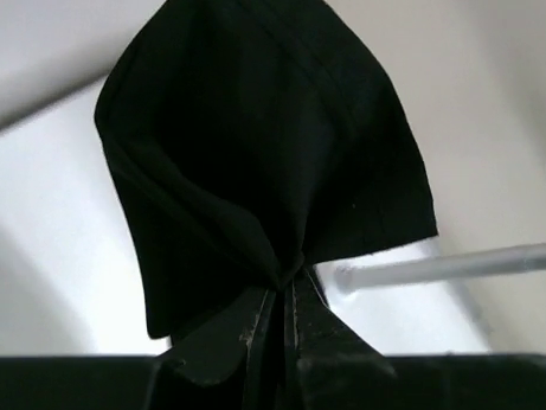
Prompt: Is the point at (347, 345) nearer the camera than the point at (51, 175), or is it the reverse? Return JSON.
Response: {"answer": "point at (347, 345)"}

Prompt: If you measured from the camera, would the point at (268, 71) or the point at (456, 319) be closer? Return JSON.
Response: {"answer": "point at (268, 71)"}

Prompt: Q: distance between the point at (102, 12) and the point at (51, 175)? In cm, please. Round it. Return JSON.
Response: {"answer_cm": 14}

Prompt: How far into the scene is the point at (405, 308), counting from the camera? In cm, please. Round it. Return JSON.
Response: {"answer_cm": 61}

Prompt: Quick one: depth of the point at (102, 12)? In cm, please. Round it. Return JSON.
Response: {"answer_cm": 39}

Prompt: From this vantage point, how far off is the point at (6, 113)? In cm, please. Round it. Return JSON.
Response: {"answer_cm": 42}

